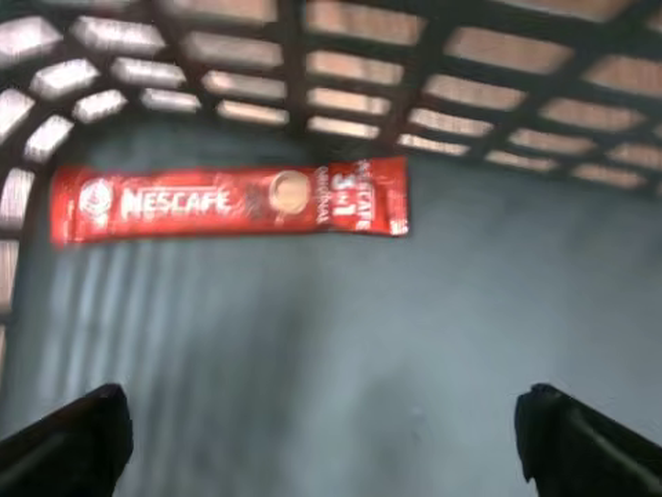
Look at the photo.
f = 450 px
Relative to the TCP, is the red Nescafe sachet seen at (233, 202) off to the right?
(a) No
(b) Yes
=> (a) No
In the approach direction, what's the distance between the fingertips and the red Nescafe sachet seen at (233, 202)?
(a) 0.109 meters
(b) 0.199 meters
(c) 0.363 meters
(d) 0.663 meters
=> (a) 0.109 meters
